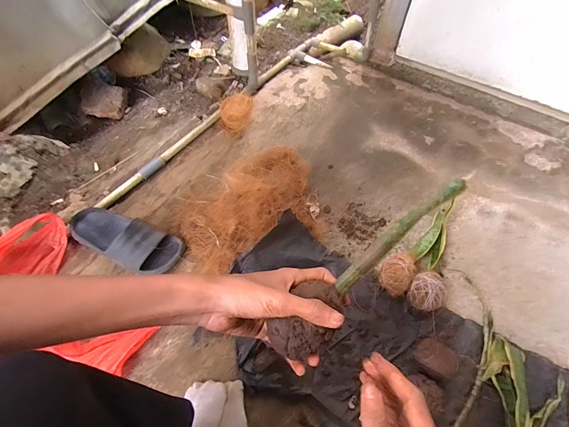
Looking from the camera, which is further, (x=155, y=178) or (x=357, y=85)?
(x=357, y=85)

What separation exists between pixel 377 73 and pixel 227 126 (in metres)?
0.612

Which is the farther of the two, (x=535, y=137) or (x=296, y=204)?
(x=535, y=137)

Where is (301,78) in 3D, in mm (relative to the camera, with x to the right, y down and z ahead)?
(63, -486, 1112)

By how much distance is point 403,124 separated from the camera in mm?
975

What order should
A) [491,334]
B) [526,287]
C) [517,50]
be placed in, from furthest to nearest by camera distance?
[517,50]
[526,287]
[491,334]

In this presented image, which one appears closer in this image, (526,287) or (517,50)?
(526,287)

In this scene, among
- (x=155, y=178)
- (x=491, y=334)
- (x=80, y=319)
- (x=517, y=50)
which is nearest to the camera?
(x=80, y=319)

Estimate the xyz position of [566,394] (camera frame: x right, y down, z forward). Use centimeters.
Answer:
(52.7, 33.8, 57.7)

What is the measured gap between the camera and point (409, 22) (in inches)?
39.66

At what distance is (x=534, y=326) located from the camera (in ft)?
2.123

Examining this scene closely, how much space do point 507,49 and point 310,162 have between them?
71.2 centimetres

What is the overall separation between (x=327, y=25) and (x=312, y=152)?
813 millimetres

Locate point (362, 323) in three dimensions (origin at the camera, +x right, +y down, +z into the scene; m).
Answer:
(0.160, 0.224, 0.628)

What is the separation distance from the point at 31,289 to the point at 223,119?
755mm

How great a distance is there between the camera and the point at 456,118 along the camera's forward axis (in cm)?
99.9

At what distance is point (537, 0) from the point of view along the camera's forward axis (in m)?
0.862

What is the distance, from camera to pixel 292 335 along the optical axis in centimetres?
27.0

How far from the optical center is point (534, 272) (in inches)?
28.31

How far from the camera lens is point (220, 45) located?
121.9cm

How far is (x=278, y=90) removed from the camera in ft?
3.522

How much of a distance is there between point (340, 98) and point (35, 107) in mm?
890

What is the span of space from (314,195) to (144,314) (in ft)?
1.940
